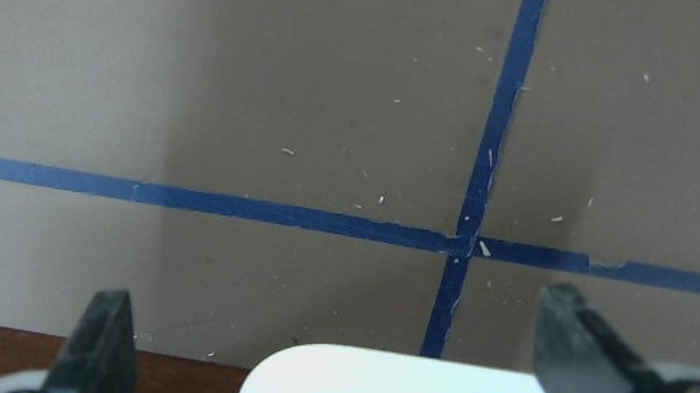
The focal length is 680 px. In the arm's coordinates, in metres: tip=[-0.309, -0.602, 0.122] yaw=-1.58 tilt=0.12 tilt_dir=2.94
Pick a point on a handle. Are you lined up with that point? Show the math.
Handle: pixel (392, 386)
Where the gripper would land: (327, 133)
Offset right in the picture: about 0.017 m
Offset up in the picture: about -0.046 m
Picture right, in the arm's axes = (cos(yaw), sin(yaw)) = (cos(-1.58), sin(-1.58)) = (-0.009, -1.000)
Picture up, in the arm's axes = (-sin(yaw), cos(yaw)) = (1.000, -0.009)
Move = offset right * picture right + offset up * picture up = 0.017 * (-0.009, -1.000) + (-0.046) * (1.000, -0.009) = (-0.046, -0.017) m
Goal = tip + move = (-0.309, -0.602) + (-0.046, -0.017) = (-0.355, -0.619) m
Length of the move = sqrt((-0.046)^2 + (-0.017)^2) = 0.049 m
Lined up (within 0.02 m)? 0.049 >= 0.02, so no
